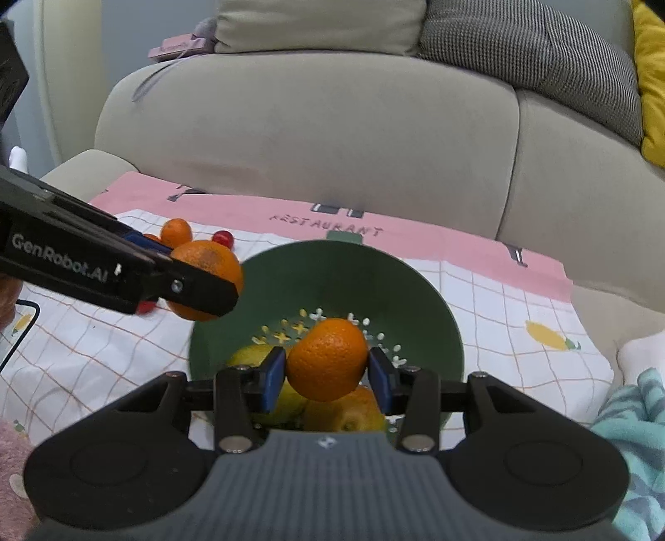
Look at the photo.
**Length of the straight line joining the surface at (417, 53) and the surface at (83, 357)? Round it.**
about 0.69 m

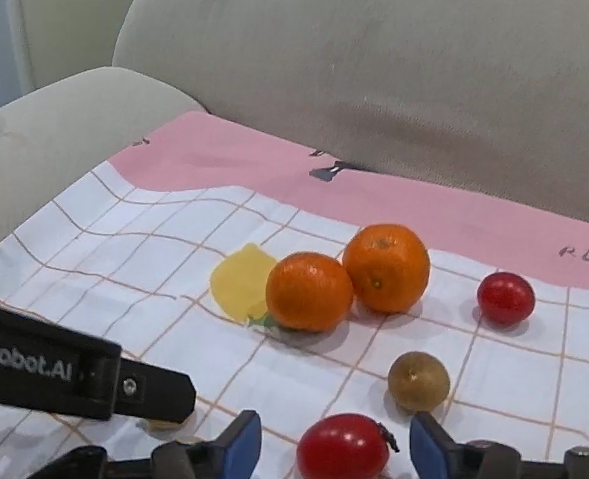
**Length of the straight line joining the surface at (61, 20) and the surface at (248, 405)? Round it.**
about 1.76 m

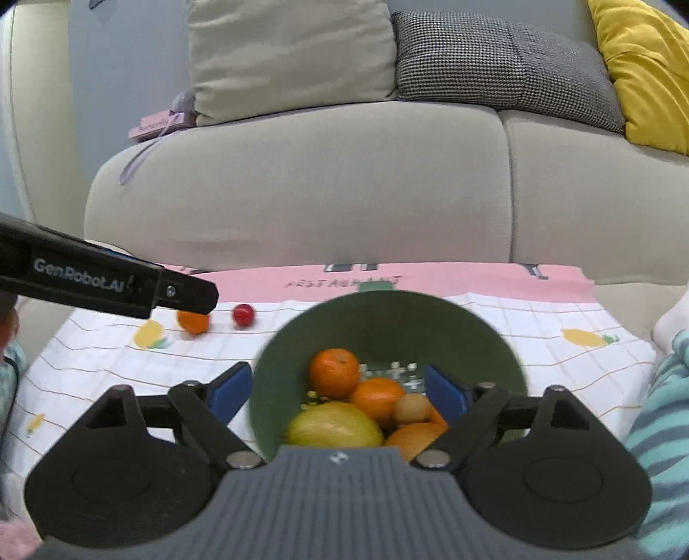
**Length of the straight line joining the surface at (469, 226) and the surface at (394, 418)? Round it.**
about 0.36 m

